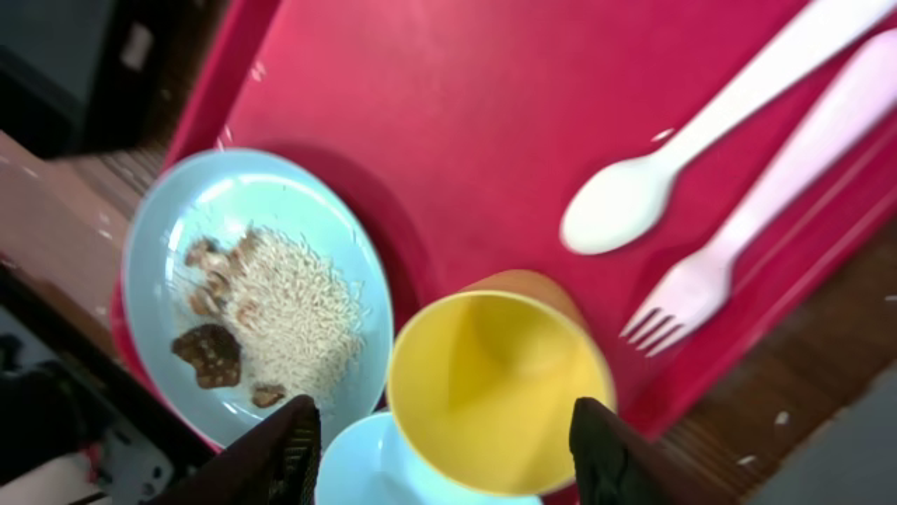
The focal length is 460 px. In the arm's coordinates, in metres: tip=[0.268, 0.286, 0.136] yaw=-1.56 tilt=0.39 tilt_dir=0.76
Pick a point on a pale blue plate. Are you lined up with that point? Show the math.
Pale blue plate: at (234, 188)
Where the gripper would land: (516, 287)
Gap right in the image ≈ -0.170 m
Gap up in the image ≈ 0.045 m
Image right, in the arm's axes = (cos(yaw), sin(yaw)) = (cos(-1.56), sin(-1.56)) = (0.011, -1.000)
Image up, in the arm's axes = (-sin(yaw), cos(yaw)) = (1.000, 0.011)
Move = gap right × image right + gap up × image up = -0.170 × (0.011, -1.000) + 0.045 × (1.000, 0.011) = (0.043, 0.170) m
New position = tip + move = (0.268, 0.286) + (0.043, 0.170) = (0.311, 0.456) m
Length of the move = √(0.043² + 0.170²) = 0.175 m
Lined up (within 0.02 m)? 0.175 ≥ 0.02, so no
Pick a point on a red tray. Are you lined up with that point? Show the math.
Red tray: at (453, 105)
Where the gripper would land: (516, 287)
Gap right in the image ≈ -0.037 m
Gap up in the image ≈ 0.087 m
Image right, in the arm's axes = (cos(yaw), sin(yaw)) = (cos(-1.56), sin(-1.56)) = (0.011, -1.000)
Image up, in the arm's axes = (-sin(yaw), cos(yaw)) = (1.000, 0.011)
Move = gap right × image right + gap up × image up = -0.037 × (0.011, -1.000) + 0.087 × (1.000, 0.011) = (0.087, 0.038) m
New position = tip + move = (0.268, 0.286) + (0.087, 0.038) = (0.355, 0.324) m
Length of the move = √(0.087² + 0.038²) = 0.095 m
Lined up (within 0.02 m)? 0.095 ≥ 0.02, so no
